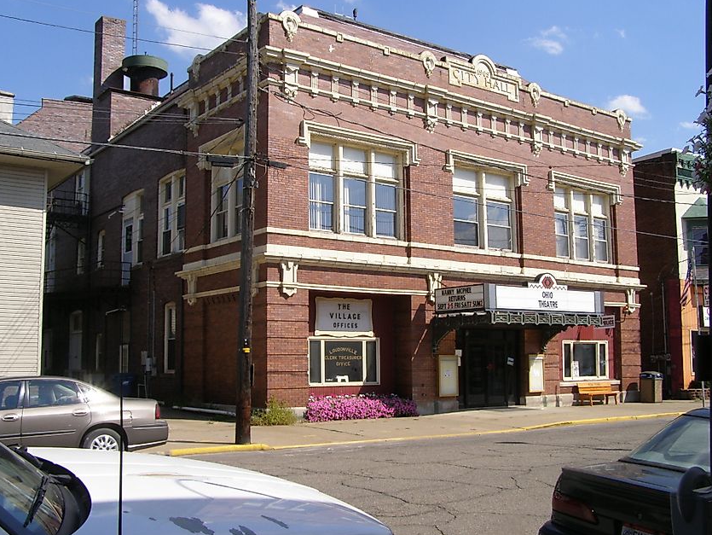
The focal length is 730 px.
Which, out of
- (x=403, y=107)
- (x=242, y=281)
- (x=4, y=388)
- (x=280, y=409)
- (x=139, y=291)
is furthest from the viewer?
(x=139, y=291)

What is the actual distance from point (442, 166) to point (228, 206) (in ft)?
22.5

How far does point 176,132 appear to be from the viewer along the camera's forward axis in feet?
81.5

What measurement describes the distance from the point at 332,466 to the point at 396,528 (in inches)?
179

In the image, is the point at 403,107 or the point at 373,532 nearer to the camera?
the point at 373,532

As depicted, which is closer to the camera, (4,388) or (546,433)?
(4,388)

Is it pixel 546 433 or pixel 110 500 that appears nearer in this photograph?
pixel 110 500

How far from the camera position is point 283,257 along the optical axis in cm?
1950

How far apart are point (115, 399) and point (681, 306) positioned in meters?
26.2

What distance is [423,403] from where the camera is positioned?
72.0ft

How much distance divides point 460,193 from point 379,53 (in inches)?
204

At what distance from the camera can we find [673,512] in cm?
377

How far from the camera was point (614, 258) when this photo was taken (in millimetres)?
28707

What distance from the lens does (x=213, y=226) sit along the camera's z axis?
22693mm

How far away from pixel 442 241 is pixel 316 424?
7264 millimetres

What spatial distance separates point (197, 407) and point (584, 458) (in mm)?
13494

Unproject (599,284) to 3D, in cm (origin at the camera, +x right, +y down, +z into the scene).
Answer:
(915, 64, 2760)

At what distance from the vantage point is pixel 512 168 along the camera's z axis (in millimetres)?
25339

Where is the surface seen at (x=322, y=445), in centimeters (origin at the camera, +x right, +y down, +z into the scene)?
(-70, 375, 1545)

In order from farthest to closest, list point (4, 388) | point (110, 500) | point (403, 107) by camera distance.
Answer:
1. point (403, 107)
2. point (4, 388)
3. point (110, 500)

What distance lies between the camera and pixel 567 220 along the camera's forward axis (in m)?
27.5

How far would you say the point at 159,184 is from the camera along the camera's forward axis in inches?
1039

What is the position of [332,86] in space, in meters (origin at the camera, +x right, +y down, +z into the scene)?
(-0.69, -5.23, 21.24)
